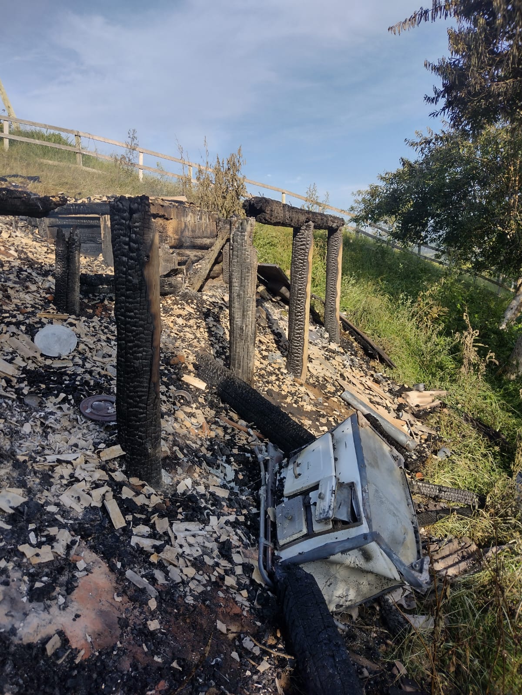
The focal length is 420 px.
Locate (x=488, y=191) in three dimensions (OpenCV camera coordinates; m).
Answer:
(4.83, -3.31, 8.95)

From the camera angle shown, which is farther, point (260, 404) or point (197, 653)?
point (260, 404)

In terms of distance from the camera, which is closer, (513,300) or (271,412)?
(271,412)

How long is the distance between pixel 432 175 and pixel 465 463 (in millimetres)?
7216

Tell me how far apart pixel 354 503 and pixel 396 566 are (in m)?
0.45

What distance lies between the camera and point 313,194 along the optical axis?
1570cm

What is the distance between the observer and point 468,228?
9.21 meters

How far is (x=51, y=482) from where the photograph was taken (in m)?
2.98

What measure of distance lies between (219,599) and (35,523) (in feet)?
4.17

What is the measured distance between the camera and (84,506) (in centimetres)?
292

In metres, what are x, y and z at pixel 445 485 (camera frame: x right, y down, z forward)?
(2.25, 1.69, 5.16)

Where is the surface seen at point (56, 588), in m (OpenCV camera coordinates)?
(-1.13, 1.33, 2.33)

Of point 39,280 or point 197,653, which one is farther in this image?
point 39,280

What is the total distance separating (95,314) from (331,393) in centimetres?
377

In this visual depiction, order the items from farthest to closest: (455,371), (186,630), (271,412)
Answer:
1. (455,371)
2. (271,412)
3. (186,630)

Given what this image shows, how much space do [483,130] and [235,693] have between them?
10122mm

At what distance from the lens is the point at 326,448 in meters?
3.27

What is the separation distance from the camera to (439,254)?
11.3m

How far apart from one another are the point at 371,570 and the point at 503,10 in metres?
8.47

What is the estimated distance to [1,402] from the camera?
3561 mm

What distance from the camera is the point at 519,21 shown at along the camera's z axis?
6719mm

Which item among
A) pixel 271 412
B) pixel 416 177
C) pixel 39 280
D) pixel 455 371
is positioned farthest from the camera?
pixel 416 177

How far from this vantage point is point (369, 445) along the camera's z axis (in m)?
3.24
